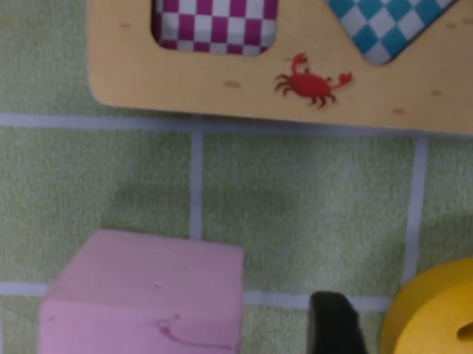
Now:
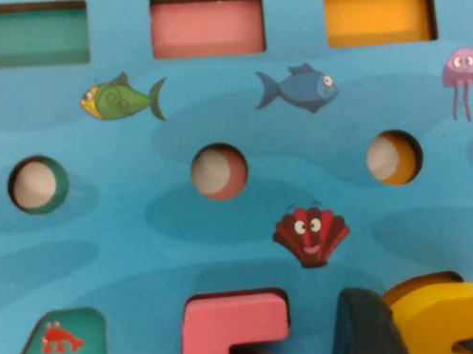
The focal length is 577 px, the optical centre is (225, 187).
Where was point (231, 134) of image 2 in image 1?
out of view
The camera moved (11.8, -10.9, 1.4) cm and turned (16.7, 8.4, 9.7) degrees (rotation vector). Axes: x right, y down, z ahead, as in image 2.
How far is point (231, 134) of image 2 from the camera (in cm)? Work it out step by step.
In image 1: out of view, so can't triangulate
Depth by eye ≈ 11.7 cm
